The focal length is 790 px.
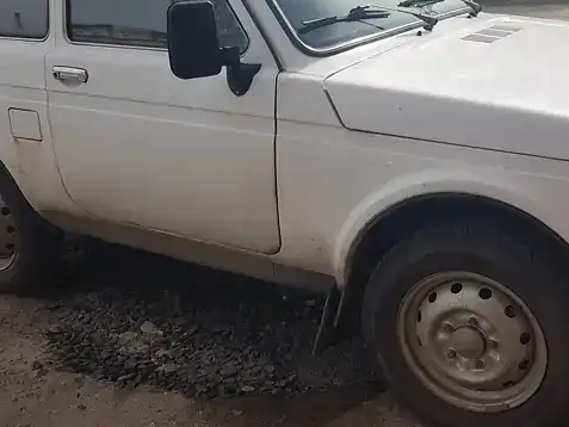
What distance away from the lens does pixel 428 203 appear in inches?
114

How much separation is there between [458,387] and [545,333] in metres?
0.46

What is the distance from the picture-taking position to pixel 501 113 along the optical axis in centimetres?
263

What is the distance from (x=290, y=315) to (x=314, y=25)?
1584 millimetres

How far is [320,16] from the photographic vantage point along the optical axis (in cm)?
322

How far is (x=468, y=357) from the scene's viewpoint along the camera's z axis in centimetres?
300

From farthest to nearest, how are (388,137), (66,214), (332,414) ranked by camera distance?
(66,214), (332,414), (388,137)

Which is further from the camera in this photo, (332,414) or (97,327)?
(97,327)

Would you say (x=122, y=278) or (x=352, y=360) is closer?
(x=352, y=360)

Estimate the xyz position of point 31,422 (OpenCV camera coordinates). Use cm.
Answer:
(-109, 90, 348)

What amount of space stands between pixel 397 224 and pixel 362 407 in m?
0.85

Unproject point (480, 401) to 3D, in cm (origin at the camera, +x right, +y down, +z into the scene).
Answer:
(76, 73, 305)

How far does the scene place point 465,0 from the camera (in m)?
4.03

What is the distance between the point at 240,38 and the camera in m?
3.17

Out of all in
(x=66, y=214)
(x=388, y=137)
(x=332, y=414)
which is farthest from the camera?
(x=66, y=214)

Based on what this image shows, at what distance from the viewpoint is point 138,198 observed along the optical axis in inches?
145

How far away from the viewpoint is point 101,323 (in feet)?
13.8

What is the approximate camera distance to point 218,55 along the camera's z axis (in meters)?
2.97

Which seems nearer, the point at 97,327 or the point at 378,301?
the point at 378,301

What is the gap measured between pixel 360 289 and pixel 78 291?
2.02 m

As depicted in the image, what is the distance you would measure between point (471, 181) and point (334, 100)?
1.94 ft

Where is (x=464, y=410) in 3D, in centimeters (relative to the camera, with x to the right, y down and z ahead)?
(70, 77, 307)

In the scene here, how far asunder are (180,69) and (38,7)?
131 cm
